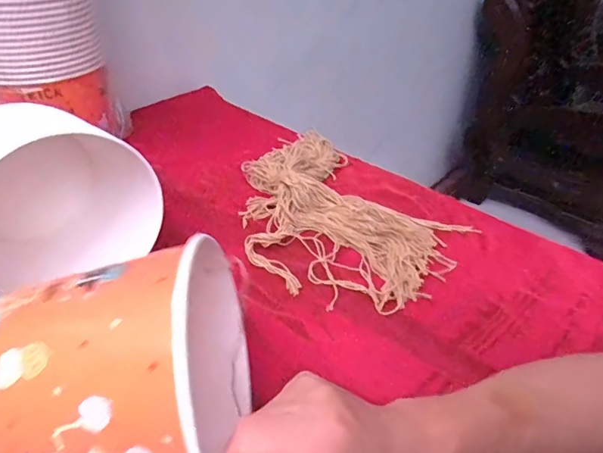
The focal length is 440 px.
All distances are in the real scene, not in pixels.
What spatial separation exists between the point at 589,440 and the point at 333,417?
0.581 feet

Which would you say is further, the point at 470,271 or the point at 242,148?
the point at 242,148

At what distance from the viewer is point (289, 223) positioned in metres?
0.52

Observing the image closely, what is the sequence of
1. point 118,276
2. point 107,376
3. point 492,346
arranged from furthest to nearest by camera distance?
point 492,346
point 118,276
point 107,376

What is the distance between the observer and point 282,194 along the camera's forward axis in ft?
1.79

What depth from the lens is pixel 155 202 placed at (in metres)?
0.45

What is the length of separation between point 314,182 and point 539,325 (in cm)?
29.5

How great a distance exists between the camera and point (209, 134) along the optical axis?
0.75 meters

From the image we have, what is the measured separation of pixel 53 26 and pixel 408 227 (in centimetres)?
51.5

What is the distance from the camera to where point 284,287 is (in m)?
0.46

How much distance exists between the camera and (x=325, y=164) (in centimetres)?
64.0

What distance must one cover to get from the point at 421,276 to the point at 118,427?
0.33m

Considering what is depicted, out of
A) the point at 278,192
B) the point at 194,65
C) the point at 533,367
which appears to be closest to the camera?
the point at 533,367

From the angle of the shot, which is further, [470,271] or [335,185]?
[335,185]

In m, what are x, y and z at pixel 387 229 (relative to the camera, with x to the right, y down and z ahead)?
(0.096, 0.003, 0.482)

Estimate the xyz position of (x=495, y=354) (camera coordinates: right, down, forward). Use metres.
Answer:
(0.179, 0.119, 0.399)

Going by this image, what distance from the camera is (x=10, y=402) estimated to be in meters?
0.22

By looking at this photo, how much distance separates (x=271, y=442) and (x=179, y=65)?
0.98m

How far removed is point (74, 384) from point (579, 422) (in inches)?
11.89

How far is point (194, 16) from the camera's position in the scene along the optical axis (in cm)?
91.3

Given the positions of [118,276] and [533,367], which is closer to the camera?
[118,276]

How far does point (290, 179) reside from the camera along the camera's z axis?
0.55 m

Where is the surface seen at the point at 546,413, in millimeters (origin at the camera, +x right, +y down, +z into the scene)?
(161, 123, 283)
